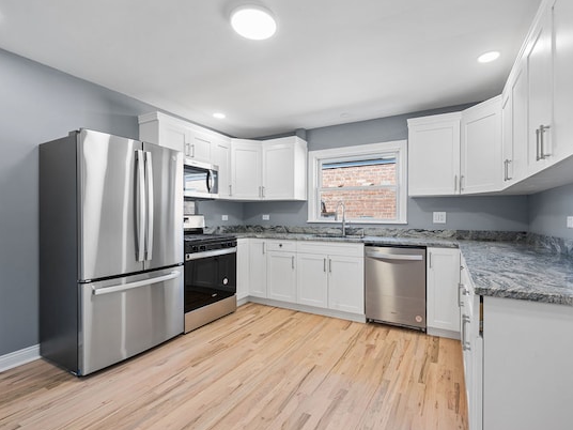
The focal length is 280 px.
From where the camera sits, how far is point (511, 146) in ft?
6.50

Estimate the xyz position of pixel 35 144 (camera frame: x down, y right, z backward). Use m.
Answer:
(-0.59, -2.10, -2.54)

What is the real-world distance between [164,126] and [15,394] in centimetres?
249

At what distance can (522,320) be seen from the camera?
105cm

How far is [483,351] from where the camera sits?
1.12 metres

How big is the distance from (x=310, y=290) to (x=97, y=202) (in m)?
2.30

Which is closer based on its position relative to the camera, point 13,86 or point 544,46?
point 544,46

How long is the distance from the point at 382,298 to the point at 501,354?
75.1 inches

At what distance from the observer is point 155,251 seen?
2.61 metres

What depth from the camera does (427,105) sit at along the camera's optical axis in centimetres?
316

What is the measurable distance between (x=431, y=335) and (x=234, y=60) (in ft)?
10.3

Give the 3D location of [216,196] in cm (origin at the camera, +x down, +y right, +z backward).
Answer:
(-24, -87, -365)

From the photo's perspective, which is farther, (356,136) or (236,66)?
(356,136)

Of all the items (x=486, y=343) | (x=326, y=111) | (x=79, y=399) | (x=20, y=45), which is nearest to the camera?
(x=486, y=343)

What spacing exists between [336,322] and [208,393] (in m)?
1.61

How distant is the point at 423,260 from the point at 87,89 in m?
3.68

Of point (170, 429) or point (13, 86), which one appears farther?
point (13, 86)

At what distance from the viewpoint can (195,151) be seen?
11.6 feet

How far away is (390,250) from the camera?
290 centimetres

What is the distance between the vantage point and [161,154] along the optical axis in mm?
2671

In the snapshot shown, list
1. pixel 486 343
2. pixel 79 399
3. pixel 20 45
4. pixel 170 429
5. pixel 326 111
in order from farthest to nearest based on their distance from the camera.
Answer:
pixel 326 111, pixel 20 45, pixel 79 399, pixel 170 429, pixel 486 343

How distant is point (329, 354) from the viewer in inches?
94.9

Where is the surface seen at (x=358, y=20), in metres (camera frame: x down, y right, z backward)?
(-1.29, 0.49, -1.86)
